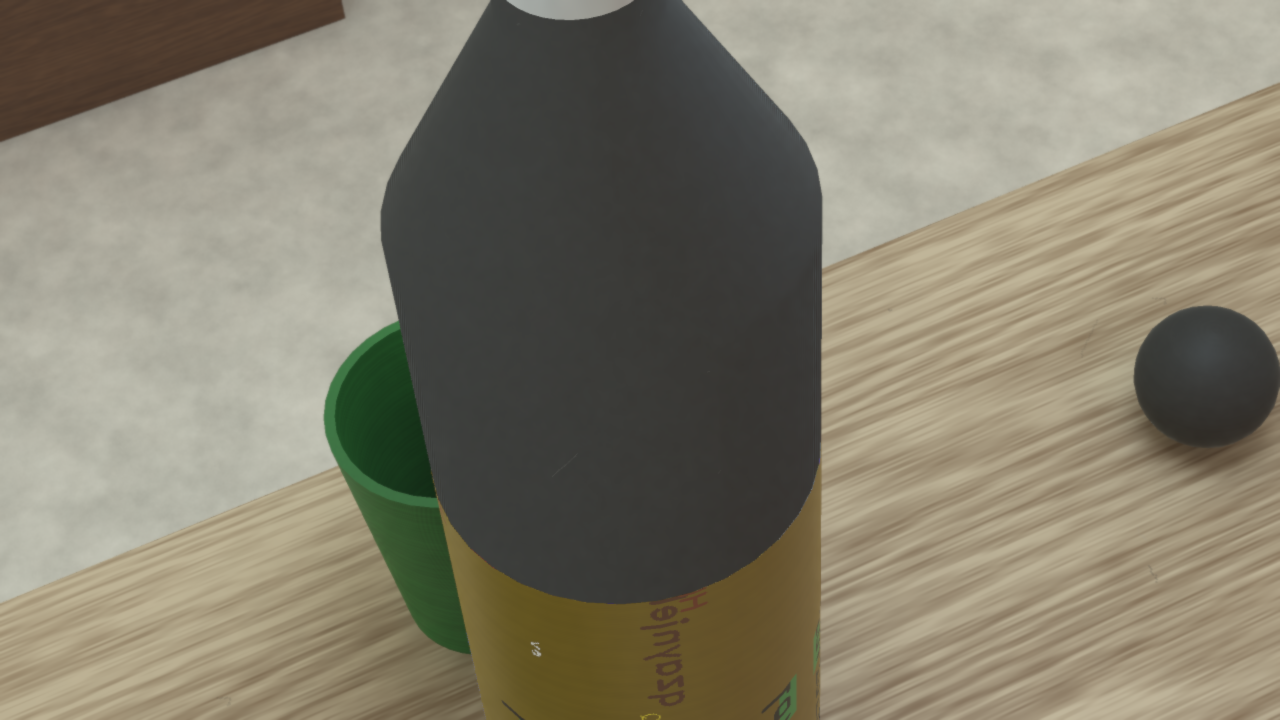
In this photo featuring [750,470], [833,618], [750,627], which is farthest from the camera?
[833,618]

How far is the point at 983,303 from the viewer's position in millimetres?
731

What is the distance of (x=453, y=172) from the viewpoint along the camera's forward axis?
42.1 cm

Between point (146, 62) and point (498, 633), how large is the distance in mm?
1715

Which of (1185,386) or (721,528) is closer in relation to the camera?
(721,528)

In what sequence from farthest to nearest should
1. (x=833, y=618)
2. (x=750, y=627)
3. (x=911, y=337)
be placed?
(x=911, y=337)
(x=833, y=618)
(x=750, y=627)

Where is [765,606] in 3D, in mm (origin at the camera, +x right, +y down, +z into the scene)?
(28, 55, 505)

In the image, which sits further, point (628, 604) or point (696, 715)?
point (696, 715)

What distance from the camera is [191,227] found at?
6.723ft

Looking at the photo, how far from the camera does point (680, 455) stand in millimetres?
446

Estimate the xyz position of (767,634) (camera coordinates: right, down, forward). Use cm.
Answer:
(2.9, 6.2, 51.5)

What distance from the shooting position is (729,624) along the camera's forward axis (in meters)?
0.499

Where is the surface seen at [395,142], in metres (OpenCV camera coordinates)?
(-0.227, -0.202, 2.102)

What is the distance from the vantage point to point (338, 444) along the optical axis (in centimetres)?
59.9

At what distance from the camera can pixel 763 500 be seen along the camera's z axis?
0.474 m

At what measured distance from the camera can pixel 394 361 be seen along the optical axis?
62.9cm

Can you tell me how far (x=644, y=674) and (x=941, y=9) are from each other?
174.0cm

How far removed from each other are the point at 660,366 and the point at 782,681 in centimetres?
13.9

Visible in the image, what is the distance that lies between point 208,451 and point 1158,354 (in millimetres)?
1323

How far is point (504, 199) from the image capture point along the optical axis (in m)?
0.414

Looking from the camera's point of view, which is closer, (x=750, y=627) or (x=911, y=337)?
(x=750, y=627)

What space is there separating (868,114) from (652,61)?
170.7 cm

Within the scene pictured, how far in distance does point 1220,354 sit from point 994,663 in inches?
4.41
